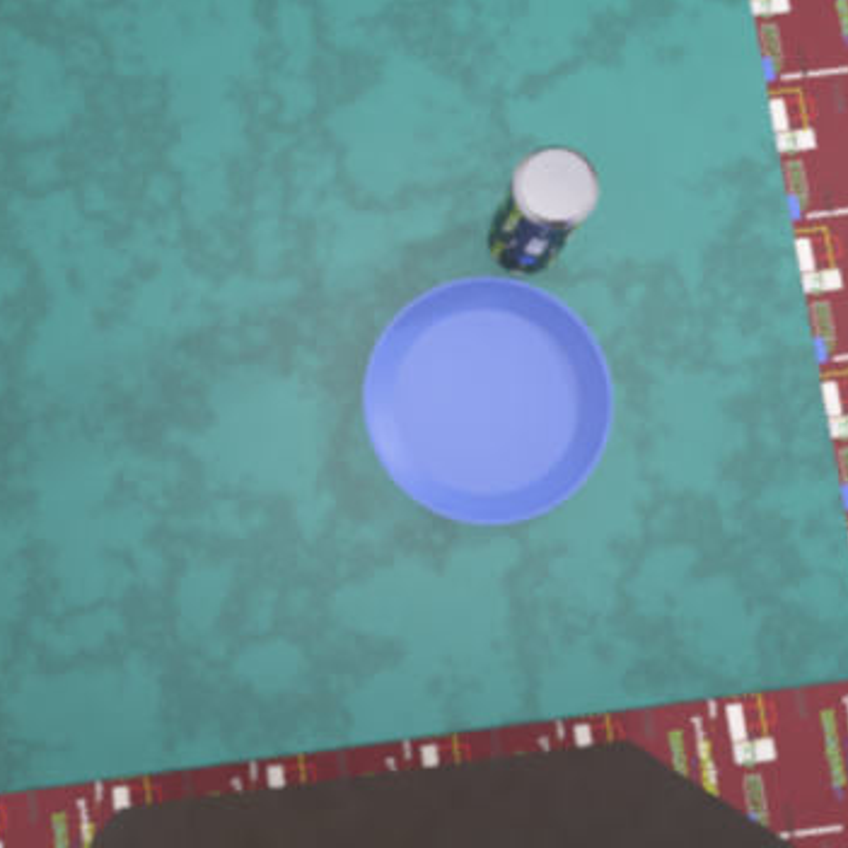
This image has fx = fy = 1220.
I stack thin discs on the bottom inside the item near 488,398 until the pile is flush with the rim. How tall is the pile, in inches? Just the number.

0.4

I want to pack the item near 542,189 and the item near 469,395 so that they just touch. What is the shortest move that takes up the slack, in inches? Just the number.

0.3

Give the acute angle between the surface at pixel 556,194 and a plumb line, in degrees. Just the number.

90

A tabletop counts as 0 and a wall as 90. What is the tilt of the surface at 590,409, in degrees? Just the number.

28

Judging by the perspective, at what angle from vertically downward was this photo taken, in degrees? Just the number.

7

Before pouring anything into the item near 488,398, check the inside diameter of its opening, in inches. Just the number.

6.6

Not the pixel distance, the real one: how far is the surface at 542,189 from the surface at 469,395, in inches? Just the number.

6.8

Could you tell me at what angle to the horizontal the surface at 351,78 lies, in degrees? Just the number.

0

